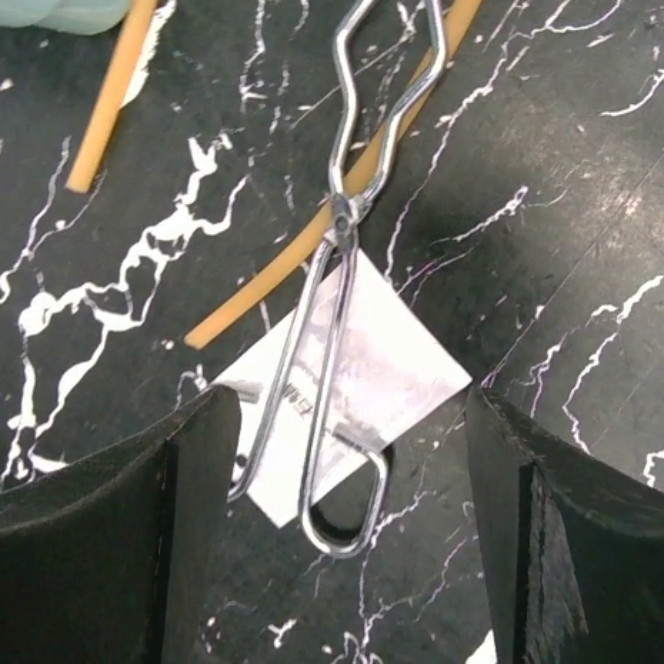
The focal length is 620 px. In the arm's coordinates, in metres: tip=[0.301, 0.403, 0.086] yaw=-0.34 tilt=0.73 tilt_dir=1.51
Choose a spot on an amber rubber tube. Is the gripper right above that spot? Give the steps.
Amber rubber tube: pixel (252, 293)
Where the gripper would land: (401, 346)
Offset right in the picture ≈ -0.053 m
Offset up in the picture ≈ 0.017 m
Picture right, in the arm's axes = (cos(yaw), sin(yaw)) = (cos(-0.34), sin(-0.34)) = (0.943, -0.333)
Picture up, in the arm's axes = (-sin(yaw), cos(yaw)) = (0.333, 0.943)
Move = offset right × picture right + offset up × picture up = -0.053 × (0.943, -0.333) + 0.017 × (0.333, 0.943) = (-0.044, 0.034) m
Target = tip + move = (0.301, 0.403) + (-0.044, 0.034) = (0.257, 0.437) m
Length of the move = √((-0.044)² + 0.034²) = 0.056 m
Lined up (within 0.02 m)? 0.056 ≥ 0.02, so no
